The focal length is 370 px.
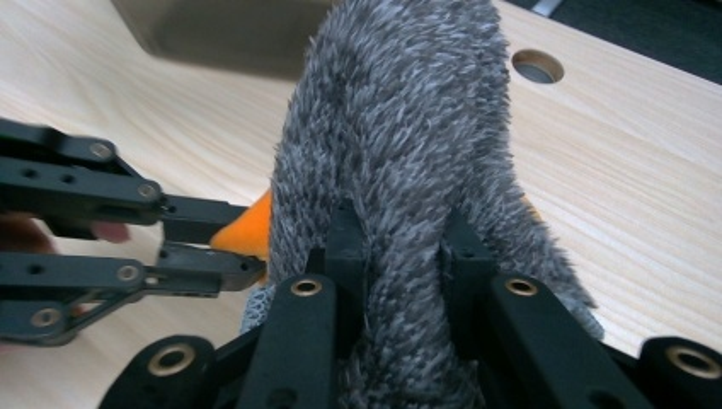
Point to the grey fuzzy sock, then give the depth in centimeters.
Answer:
(401, 128), 7.9 centimeters

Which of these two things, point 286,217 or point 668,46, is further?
point 668,46

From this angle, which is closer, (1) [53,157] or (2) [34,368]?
(1) [53,157]

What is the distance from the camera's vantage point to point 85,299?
115 mm

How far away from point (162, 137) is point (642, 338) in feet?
1.143

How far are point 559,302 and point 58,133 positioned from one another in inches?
6.35

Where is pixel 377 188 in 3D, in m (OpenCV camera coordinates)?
(0.004, -0.003, 0.080)

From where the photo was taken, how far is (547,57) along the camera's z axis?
361mm

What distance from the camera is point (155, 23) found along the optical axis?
0.940 ft

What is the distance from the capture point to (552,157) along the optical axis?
0.956ft

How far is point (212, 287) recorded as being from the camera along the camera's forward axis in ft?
0.443

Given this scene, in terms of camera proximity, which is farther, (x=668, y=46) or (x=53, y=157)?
(x=668, y=46)

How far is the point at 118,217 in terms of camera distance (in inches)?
5.48

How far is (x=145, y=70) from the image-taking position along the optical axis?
1.021 feet

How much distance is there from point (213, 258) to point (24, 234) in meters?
0.078

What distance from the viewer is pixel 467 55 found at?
0.081m

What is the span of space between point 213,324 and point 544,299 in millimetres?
191

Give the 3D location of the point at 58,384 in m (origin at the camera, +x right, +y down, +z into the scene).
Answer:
(-0.155, 0.093, 0.189)
